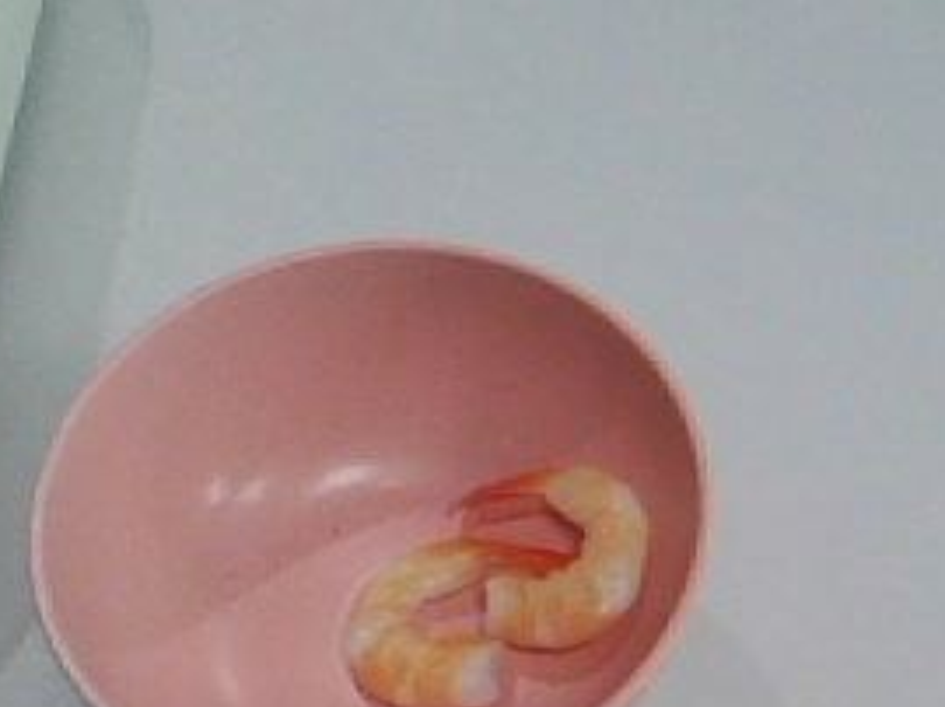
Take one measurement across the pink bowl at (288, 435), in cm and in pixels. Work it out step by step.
True span ≈ 13.1 cm
Edge pixels: (33, 530), (705, 530)
Span in pixels = 705 - 33 = 672 px
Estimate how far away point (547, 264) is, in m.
0.445
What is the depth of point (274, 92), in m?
0.480
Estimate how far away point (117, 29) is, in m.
0.496
